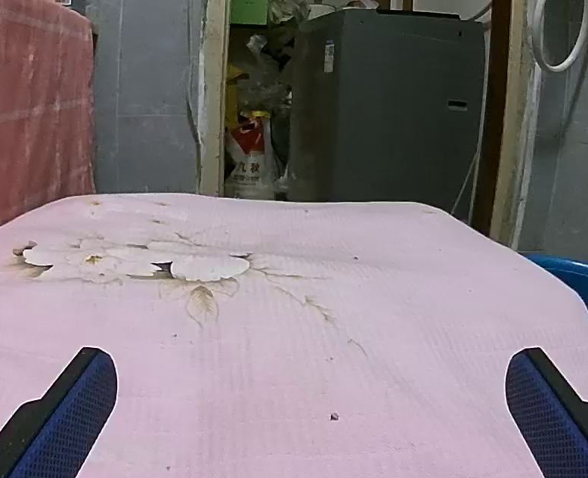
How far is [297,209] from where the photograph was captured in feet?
1.568

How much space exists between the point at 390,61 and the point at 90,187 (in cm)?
91.3

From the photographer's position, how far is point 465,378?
20.0 centimetres

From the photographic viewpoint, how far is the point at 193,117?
85.6cm

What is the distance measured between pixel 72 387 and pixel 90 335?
143 mm

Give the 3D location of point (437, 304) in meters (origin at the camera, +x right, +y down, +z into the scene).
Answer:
(0.086, 0.040, 0.268)

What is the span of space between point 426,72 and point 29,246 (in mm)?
1249

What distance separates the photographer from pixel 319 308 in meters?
0.248

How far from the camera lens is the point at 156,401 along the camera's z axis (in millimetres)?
182

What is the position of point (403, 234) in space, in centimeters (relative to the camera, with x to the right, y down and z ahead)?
(9.6, -0.4, 40.2)

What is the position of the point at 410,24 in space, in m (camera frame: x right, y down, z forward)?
(0.338, -0.625, 1.224)

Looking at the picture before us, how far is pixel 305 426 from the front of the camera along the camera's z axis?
0.168 meters

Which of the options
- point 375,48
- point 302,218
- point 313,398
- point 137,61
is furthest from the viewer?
point 375,48

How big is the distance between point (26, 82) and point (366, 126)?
1000mm

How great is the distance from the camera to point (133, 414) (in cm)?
17.4

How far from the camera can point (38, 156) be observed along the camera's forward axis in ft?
1.675

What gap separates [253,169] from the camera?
1814 millimetres

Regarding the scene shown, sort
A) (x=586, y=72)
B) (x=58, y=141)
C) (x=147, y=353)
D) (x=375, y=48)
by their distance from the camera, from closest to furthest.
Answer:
(x=147, y=353) < (x=58, y=141) < (x=586, y=72) < (x=375, y=48)

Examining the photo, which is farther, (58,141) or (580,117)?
(580,117)

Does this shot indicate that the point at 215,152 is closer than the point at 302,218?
No

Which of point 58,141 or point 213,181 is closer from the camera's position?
point 58,141

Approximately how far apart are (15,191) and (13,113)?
8.8 centimetres

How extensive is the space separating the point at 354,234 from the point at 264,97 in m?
1.558
